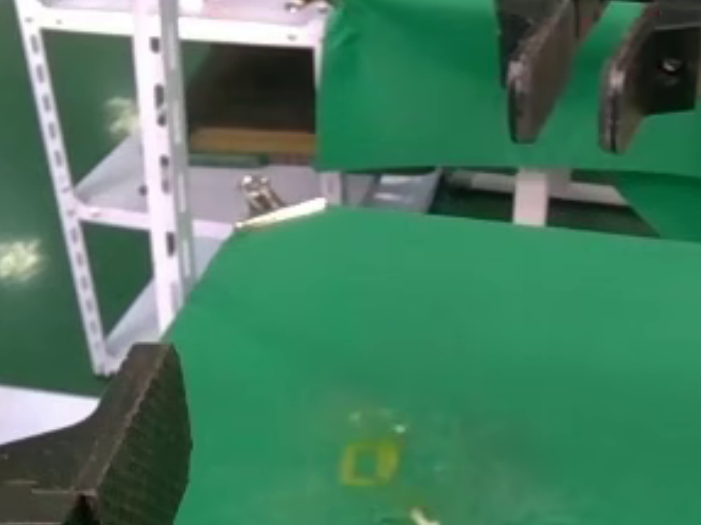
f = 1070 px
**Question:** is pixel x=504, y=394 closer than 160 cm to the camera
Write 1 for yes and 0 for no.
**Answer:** 1

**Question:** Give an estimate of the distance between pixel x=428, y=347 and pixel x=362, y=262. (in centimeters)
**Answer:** 12.4 cm

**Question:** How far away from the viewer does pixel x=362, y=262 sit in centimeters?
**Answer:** 84.8 cm

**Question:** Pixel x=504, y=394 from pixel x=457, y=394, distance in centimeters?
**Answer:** 3.1 cm

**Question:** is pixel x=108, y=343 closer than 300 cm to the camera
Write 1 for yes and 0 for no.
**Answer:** 1

